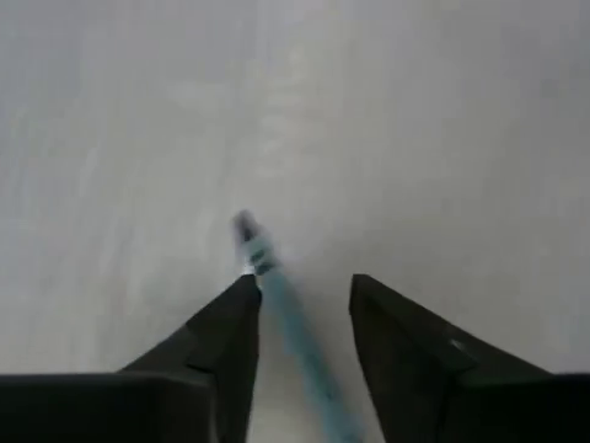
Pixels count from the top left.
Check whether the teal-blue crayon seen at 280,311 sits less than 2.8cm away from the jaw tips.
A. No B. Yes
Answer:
B
